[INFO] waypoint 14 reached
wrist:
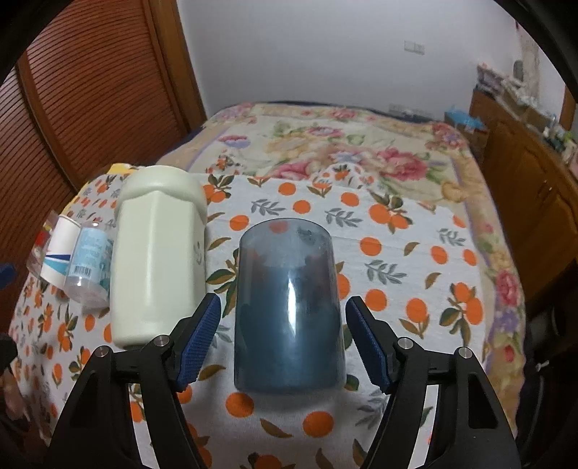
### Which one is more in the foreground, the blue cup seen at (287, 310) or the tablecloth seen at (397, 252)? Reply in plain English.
The blue cup, I think.

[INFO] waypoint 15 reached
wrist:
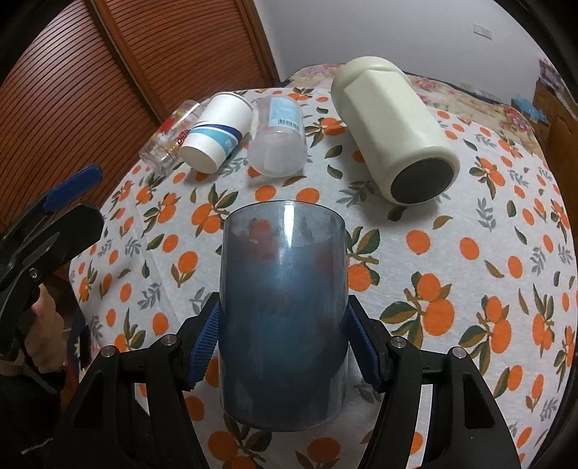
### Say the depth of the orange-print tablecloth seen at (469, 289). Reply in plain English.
0.118 meters, roughly.

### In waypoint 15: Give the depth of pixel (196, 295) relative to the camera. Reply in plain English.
0.170 meters.

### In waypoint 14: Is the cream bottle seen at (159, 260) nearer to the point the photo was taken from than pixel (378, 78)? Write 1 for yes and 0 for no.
1

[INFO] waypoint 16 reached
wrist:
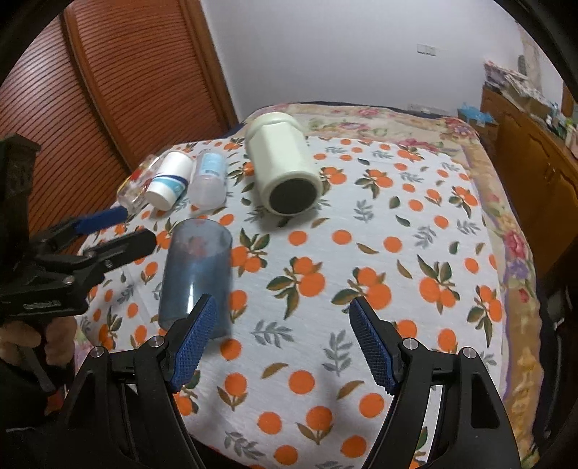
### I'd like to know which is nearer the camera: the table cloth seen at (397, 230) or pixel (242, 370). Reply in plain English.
Pixel (242, 370).

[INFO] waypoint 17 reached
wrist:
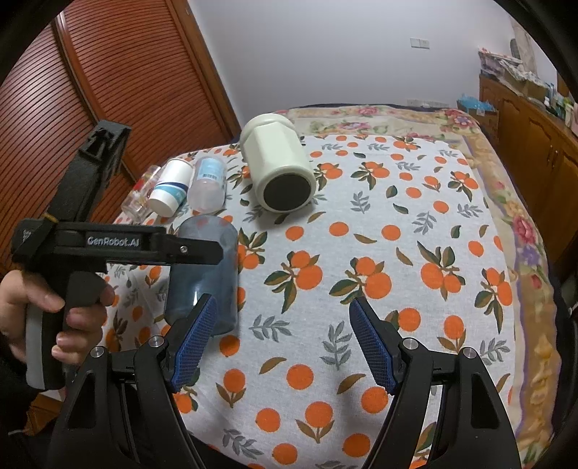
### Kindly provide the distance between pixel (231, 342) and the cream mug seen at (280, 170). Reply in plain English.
Around 0.174 meters, point to point.

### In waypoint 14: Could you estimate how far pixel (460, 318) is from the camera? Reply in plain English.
About 0.138 meters.

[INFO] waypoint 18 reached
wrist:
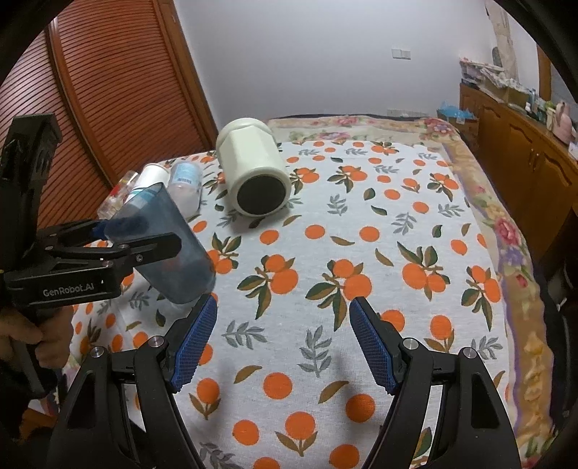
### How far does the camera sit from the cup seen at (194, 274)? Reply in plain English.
The depth is 0.181 meters.

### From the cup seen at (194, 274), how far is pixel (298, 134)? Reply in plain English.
Looks like 1.120 meters.

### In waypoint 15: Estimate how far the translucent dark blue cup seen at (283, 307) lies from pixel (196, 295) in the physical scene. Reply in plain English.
Somewhere around 0.112 meters.

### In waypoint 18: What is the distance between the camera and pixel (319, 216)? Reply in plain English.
I'd estimate 0.247 meters.

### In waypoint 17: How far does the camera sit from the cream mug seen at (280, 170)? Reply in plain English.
The depth is 0.219 meters.

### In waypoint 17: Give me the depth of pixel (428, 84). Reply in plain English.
Approximately 1.317 meters.

